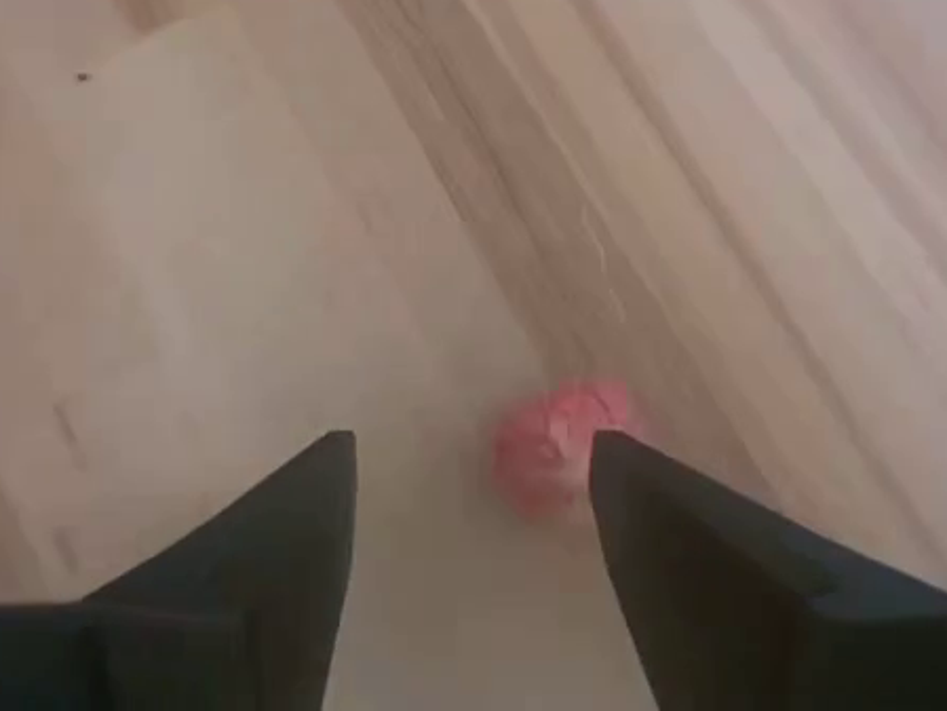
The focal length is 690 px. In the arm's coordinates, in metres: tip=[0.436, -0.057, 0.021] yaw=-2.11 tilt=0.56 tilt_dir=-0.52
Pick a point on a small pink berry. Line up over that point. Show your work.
Small pink berry: at (555, 448)
Where the gripper would land: (470, 457)
Error right in the picture ≈ 0.014 m
Error up in the picture ≈ 0.002 m
Picture right, in the arm's axes = (cos(yaw), sin(yaw)) = (cos(-2.11), sin(-2.11)) = (-0.513, -0.858)
Picture up, in the arm's axes = (-sin(yaw), cos(yaw)) = (0.858, -0.513)
Move = error right * picture right + error up * picture up = 0.014 * (-0.513, -0.858) + 0.002 * (0.858, -0.513) = (-0.005, -0.013) m
New position = tip + move = (0.436, -0.057) + (-0.005, -0.013) = (0.431, -0.070) m
Length of the move = sqrt((-0.005)^2 + (-0.013)^2) = 0.014 m
Lined up before moving (within 0.02 m)? 0.014 < 0.02, so yes
